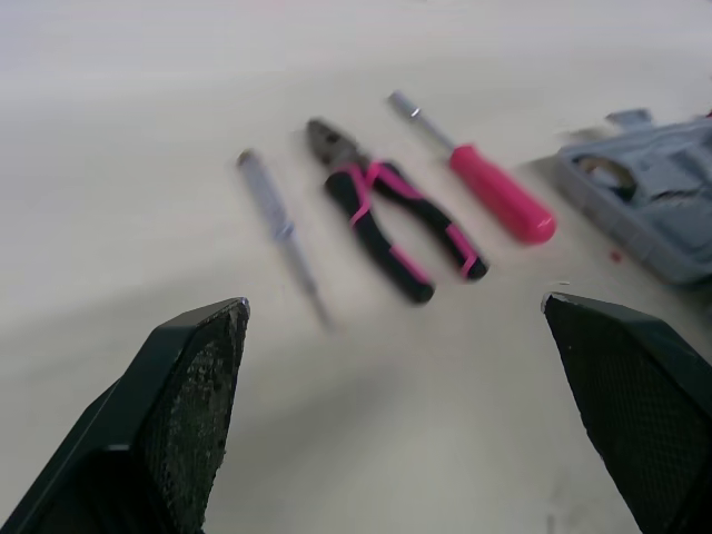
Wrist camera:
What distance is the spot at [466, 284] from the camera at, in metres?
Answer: 0.218 m
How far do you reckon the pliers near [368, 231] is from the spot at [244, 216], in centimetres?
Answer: 6.4 cm
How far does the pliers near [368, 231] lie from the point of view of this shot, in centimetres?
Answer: 22.1 cm
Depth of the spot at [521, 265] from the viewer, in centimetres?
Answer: 23.4 cm
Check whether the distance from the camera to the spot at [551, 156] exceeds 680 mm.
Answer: No
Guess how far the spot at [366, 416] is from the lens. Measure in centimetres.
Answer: 16.4 cm
